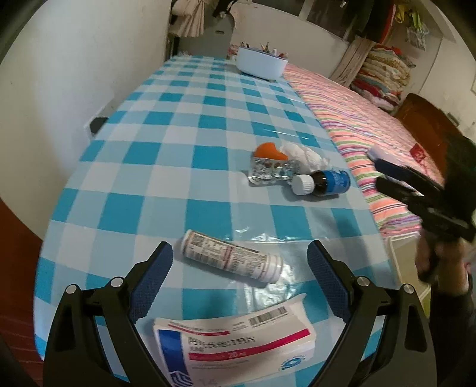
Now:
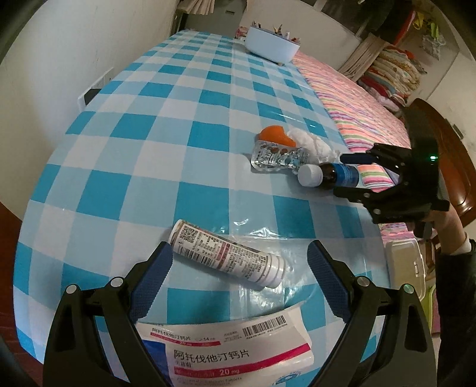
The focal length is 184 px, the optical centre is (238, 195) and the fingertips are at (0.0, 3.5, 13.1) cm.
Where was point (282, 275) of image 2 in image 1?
[280, 271]
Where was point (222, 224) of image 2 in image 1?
[227, 232]
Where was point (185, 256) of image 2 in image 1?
[196, 259]
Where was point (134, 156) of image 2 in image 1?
[146, 179]
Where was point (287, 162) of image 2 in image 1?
[281, 174]
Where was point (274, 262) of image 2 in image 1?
[272, 260]
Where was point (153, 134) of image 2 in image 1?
[160, 159]
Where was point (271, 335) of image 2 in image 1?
[274, 324]
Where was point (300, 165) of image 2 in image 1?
[293, 175]
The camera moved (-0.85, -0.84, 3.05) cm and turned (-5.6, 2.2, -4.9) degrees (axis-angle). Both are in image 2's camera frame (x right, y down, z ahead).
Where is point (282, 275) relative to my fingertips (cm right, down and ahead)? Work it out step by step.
Match in image 1: (280, 271)
Lens distortion: small
With the camera's turn undone = (280, 271) rotated by (5.6, -2.2, 4.9) degrees = (266, 253)
Parallax in y = 253 - 275 = -22 px
Pixels from centre = 253 - 195 = 58 px
Depth = (focal length * move down - pixels from centre * move ahead) / parallax = (184 * (-0.84) - 58 * 3.05) / (-22) = (-154.56 - 176.9) / (-22) = -331.46 / (-22) = 15.1 cm
Right of the camera ≈ 4.0 cm
Down from the camera ≈ 7.2 cm
Offset = (right, down, depth) - fingertips = (4.0, 7.2, 15.1) - (0.0, 3.5, 13.1) = (4.0, 3.7, 2.0) cm
Is that point where the fingertips would close? no
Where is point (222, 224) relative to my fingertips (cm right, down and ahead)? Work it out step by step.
Match in image 1: (227, 232)
Lens distortion: too large to triangulate
Depth by eye ≈ 18.8 cm
Right of the camera = (x - centre x) * depth / focal length = (222 - 238) * 18.8 / 184 = -1.6 cm
Down from the camera = (y - centre y) * depth / focal length = (224 - 195) * 18.8 / 184 = 3.0 cm
Offset = (right, down, depth) - fingertips = (-1.6, 3.0, 18.8) - (0.0, 3.5, 13.1) = (-1.6, -0.5, 5.7) cm
Is that point where the fingertips would close? no
